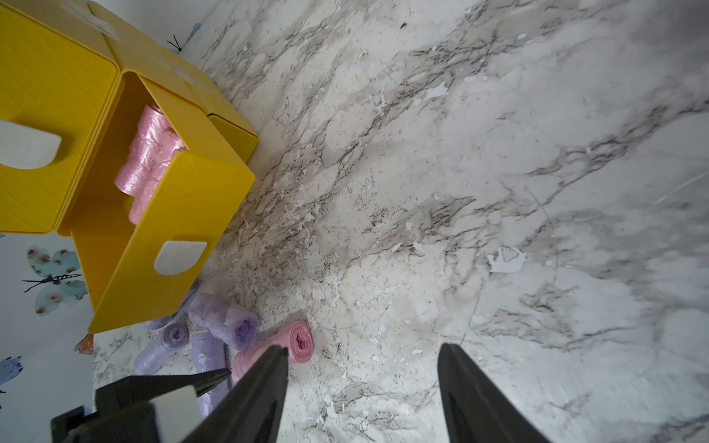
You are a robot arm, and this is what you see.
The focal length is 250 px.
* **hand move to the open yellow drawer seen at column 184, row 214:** 14.3 centimetres left, then 0.0 centimetres up, then 12.0 centimetres forward
